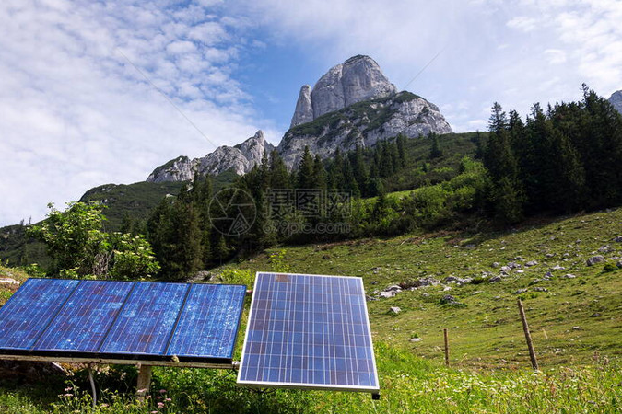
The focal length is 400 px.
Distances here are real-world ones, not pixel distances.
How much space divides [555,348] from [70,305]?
17749mm

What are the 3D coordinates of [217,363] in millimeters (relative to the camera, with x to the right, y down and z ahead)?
(-1814, 3018, 7505)

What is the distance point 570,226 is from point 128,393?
53.7 metres

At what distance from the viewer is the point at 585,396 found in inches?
233

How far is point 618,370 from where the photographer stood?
8189mm

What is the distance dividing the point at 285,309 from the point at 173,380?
2911 mm

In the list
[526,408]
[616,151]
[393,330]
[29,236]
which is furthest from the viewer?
[616,151]

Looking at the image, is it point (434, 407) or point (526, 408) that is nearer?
point (526, 408)

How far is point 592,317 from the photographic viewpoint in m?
20.4

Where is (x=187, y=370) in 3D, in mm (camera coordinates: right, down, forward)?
(-2956, 3907, 9280)

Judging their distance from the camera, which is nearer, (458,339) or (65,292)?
(65,292)

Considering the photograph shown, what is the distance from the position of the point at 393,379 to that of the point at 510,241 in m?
44.7

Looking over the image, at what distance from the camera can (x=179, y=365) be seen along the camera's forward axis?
290 inches

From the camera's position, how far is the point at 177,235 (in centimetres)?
6844

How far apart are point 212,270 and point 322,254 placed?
68.5ft

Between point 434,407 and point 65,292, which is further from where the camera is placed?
point 65,292

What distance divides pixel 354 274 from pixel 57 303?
40.6 metres

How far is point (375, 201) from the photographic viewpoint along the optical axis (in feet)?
259

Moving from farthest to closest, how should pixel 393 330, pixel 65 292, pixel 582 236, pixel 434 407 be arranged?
pixel 582 236 → pixel 393 330 → pixel 65 292 → pixel 434 407

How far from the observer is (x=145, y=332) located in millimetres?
7918

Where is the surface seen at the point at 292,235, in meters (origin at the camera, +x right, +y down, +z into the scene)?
(-3.76, 5.54, 77.30)

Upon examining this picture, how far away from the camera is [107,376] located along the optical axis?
8547 millimetres

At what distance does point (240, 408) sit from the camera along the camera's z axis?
7664mm
